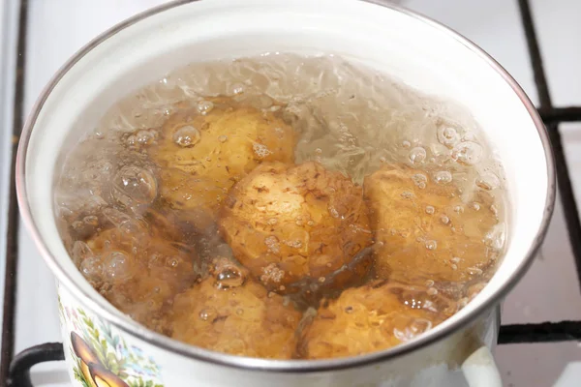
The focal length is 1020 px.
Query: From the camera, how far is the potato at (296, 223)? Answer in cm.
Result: Roughly 38.4cm from the viewpoint.
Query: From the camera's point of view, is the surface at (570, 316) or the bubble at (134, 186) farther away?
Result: The surface at (570, 316).
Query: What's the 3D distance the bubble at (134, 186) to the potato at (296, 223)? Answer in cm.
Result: That's roughly 7.1cm.
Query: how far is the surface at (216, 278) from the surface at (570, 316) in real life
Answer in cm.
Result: About 19.0cm apart.
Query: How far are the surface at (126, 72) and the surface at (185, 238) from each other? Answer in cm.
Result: I get 7.6cm.
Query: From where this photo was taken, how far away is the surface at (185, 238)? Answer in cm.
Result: About 39.5cm.
